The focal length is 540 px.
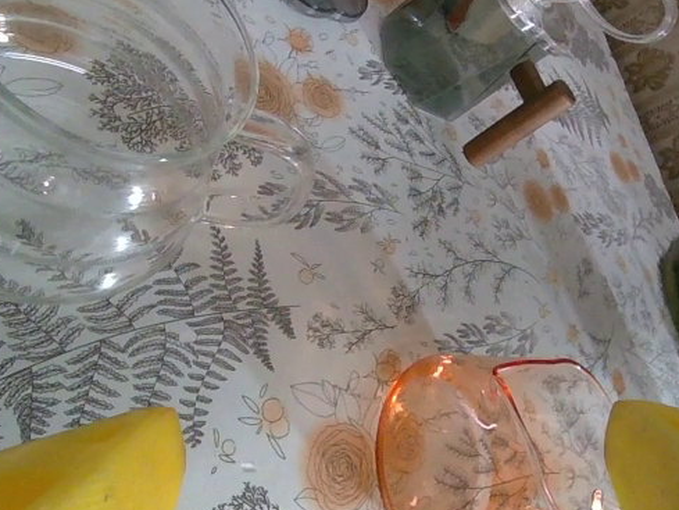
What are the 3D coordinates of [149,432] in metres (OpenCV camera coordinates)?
(-0.029, 0.027, 0.086)

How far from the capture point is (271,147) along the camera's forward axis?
0.286m

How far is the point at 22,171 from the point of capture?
0.685 feet

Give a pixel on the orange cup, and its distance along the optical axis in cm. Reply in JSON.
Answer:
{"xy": [490, 459], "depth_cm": 30.7}

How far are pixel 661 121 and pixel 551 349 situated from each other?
52.8cm

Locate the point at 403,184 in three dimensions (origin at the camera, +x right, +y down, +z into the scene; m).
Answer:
(0.041, -0.045, 0.343)

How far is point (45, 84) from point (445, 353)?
0.236 meters

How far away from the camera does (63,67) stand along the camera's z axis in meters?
0.231

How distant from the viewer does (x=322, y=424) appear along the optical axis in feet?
0.828

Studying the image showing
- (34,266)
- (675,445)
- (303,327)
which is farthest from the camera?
(303,327)

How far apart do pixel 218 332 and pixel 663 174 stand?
72.8 cm

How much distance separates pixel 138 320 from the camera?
21.8 cm

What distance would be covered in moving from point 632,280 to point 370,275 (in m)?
0.347

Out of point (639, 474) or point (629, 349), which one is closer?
point (639, 474)

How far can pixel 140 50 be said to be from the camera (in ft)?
0.840

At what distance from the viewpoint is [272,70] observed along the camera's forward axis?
0.305 meters

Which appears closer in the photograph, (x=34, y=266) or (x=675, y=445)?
(x=675, y=445)

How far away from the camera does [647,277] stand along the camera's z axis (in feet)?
1.760
